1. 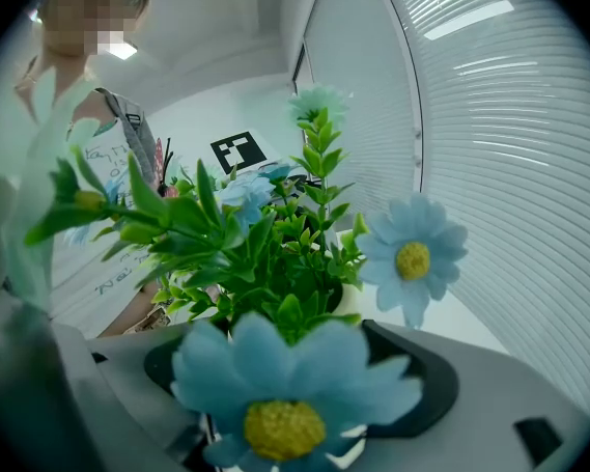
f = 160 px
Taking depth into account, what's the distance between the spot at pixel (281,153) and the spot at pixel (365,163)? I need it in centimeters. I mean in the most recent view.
172 cm.
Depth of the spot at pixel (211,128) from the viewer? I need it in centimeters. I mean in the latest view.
191 cm.
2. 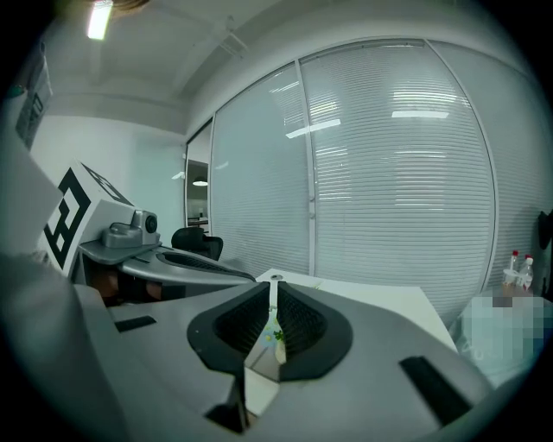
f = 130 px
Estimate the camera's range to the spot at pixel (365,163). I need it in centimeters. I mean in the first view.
80 cm.
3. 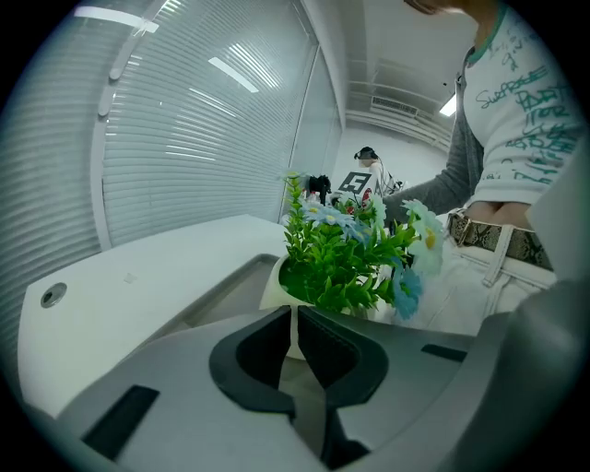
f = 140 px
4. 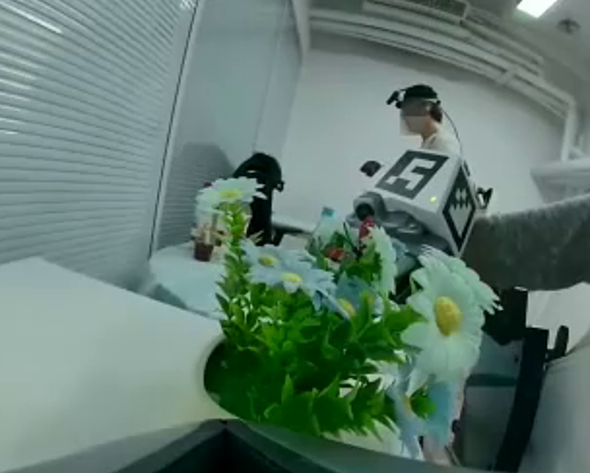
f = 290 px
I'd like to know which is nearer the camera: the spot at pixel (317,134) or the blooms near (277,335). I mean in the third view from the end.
The blooms near (277,335).
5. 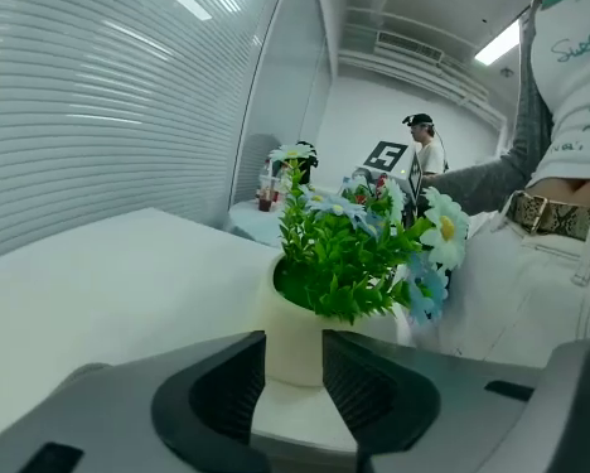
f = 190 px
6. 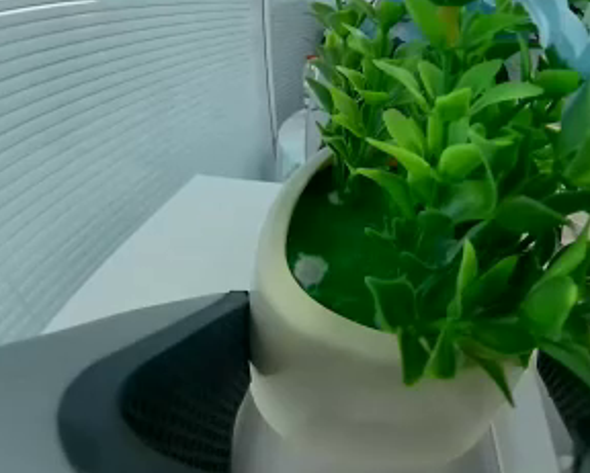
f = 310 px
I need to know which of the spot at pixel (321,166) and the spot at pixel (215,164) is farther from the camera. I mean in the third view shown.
The spot at pixel (321,166).
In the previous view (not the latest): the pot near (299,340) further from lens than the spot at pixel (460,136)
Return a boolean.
False
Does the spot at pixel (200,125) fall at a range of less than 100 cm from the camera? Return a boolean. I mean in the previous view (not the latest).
True
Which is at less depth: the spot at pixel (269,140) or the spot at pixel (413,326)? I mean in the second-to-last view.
The spot at pixel (413,326).
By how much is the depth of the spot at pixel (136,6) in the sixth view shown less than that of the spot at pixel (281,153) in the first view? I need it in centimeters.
170 cm.
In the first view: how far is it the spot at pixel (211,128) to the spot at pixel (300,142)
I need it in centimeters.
134 cm.
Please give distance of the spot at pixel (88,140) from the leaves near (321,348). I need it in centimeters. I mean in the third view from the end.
68 cm.
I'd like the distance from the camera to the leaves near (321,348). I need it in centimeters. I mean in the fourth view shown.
13 cm.
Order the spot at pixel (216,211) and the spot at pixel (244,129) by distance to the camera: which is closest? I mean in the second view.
The spot at pixel (244,129).
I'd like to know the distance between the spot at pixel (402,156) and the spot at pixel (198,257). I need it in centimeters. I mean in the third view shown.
388 cm.
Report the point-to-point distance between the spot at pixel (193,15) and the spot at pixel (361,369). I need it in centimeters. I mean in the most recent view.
83 cm.
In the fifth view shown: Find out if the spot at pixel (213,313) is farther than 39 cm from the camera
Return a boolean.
False
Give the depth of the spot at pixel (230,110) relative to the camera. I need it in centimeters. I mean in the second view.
111 cm.
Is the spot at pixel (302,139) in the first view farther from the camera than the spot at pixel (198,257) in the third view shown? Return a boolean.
True
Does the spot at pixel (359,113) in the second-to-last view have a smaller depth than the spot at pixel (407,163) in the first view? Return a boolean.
False
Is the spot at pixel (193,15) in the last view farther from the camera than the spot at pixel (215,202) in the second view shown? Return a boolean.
False
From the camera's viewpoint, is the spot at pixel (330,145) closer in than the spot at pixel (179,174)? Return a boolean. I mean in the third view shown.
False
